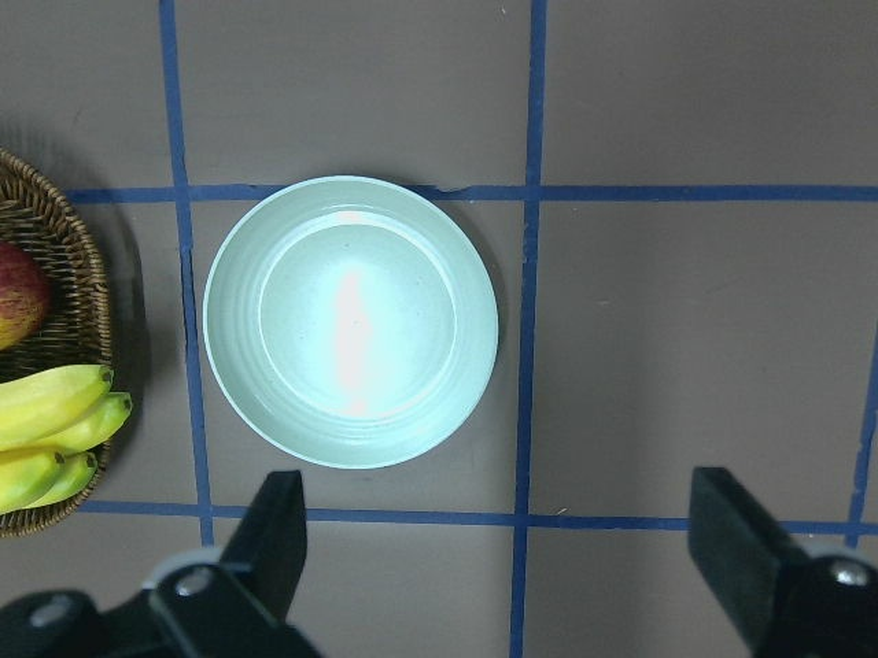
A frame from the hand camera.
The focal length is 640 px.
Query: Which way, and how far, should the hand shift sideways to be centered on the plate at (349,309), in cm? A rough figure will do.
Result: Should be 9 centimetres to the left.
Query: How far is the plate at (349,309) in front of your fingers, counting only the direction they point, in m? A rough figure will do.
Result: I'd say 0.28 metres.
